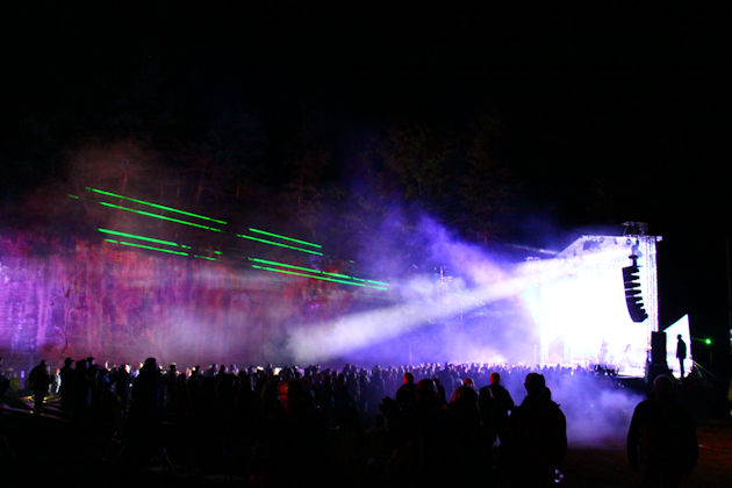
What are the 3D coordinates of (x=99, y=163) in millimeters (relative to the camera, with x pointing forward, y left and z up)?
(28859, 13464, 4077)

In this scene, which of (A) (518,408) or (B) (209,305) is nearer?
(A) (518,408)

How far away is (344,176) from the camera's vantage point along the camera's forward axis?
37062mm

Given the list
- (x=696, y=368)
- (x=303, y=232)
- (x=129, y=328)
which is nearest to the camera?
(x=696, y=368)

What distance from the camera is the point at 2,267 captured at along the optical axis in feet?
80.2

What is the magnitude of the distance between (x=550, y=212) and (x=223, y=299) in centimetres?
1849

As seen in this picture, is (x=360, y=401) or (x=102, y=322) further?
(x=102, y=322)

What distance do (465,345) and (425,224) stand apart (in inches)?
364

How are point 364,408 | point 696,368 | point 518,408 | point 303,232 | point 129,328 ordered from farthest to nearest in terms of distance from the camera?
point 303,232
point 129,328
point 696,368
point 364,408
point 518,408

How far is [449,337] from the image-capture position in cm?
3947

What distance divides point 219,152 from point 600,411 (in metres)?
24.0

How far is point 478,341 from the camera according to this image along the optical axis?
3978cm

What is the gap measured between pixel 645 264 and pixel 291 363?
1915 cm

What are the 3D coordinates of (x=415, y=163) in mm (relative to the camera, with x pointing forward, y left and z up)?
(37375, -3229, 5280)

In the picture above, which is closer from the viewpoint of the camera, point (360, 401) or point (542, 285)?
point (360, 401)

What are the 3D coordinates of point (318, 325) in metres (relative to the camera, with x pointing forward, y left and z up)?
(34.47, 2.84, -4.94)

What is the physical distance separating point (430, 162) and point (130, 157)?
18186 millimetres

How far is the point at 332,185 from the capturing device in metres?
36.0

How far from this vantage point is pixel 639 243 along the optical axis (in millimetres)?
27016

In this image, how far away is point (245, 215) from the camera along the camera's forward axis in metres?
34.0

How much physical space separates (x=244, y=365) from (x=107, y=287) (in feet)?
26.5

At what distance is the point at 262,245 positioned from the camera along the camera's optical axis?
3356 centimetres

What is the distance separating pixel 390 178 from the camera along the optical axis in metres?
37.7
